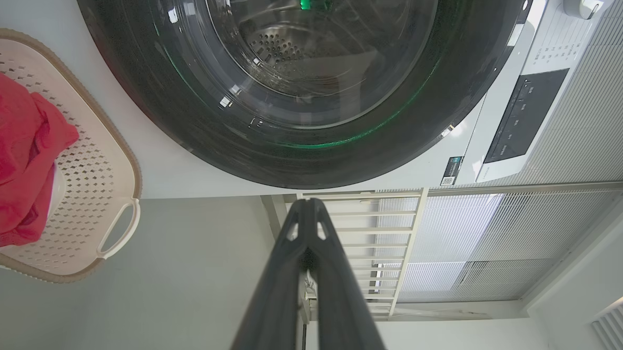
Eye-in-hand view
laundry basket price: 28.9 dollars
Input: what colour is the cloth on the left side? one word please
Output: red
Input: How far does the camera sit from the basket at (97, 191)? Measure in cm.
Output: 42.9 centimetres
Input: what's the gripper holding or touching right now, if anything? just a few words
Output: nothing, it looks empty
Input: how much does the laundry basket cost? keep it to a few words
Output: 28.9 dollars
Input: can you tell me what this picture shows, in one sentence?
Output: a dark gripper in front of a white washing machine with a round dark-rimmed door, with a perforated basket of red cloth on the left and a pale railing by a window.
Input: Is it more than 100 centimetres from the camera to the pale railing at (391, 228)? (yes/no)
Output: yes
